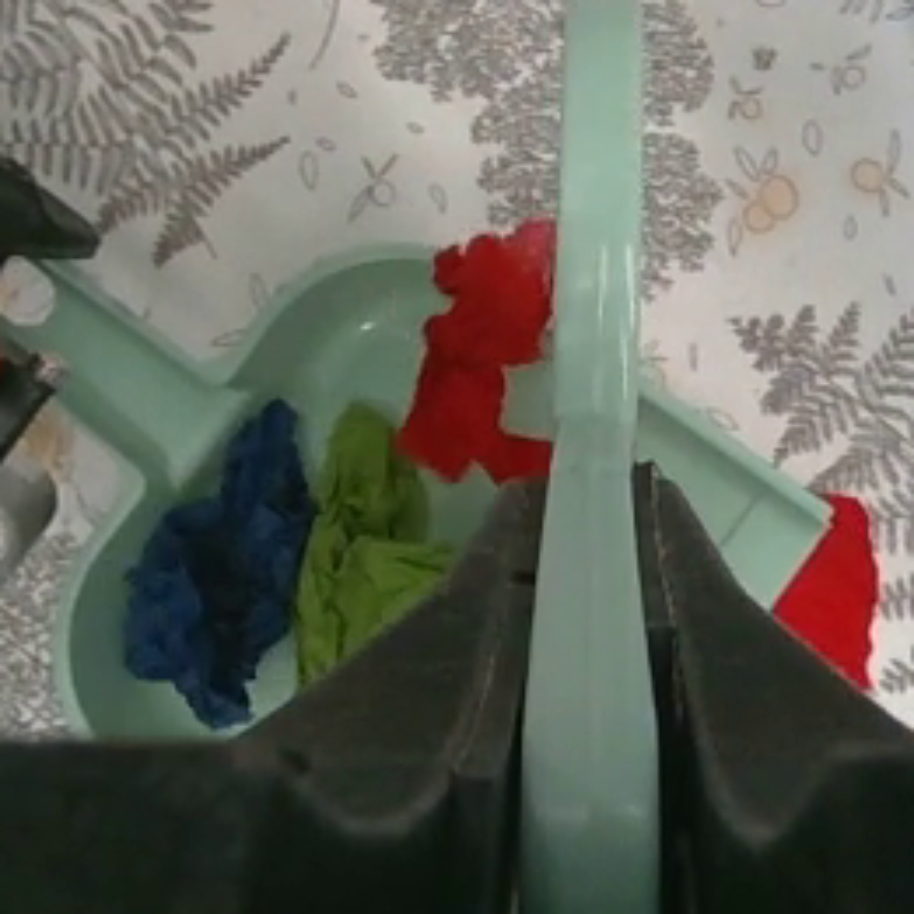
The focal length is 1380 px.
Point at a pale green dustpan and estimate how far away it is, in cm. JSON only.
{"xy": [337, 341], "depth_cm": 32.8}
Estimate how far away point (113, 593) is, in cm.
31.6
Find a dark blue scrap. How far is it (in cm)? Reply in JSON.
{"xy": [222, 562], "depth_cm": 30.7}
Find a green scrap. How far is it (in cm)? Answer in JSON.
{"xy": [369, 562], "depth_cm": 29.8}
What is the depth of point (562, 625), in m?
0.10
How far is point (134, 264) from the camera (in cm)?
37.0
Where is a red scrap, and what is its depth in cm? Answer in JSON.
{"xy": [828, 604], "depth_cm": 33.9}
